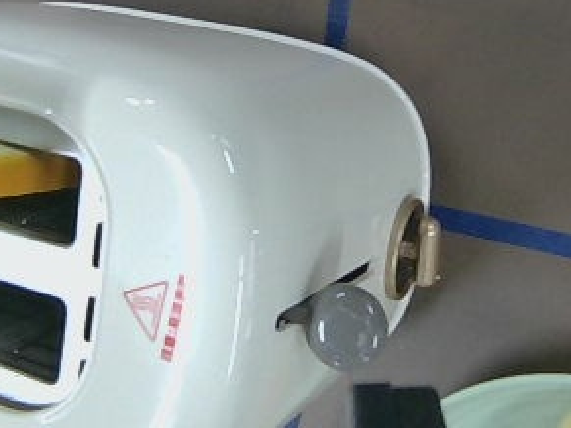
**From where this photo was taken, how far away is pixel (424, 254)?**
0.343 meters

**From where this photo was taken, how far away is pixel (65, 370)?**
0.275 meters

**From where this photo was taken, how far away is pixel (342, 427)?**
0.433 meters

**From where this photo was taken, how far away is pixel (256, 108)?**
0.259 meters

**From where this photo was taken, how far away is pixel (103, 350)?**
0.264 meters

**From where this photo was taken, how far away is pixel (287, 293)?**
0.257 meters

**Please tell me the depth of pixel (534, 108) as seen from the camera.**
0.360 meters

